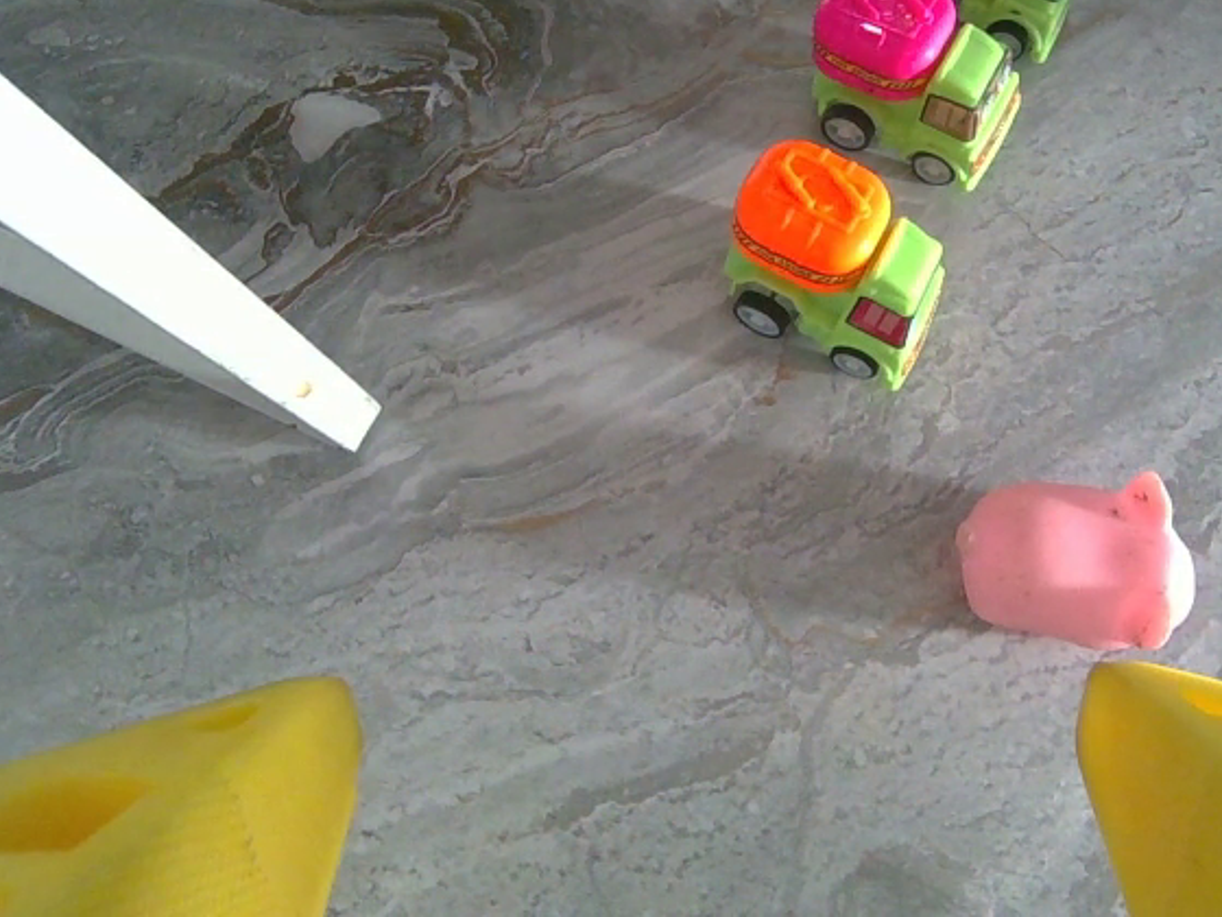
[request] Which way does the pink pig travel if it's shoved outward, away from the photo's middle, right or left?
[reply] Right.
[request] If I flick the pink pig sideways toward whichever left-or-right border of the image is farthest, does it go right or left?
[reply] Left.
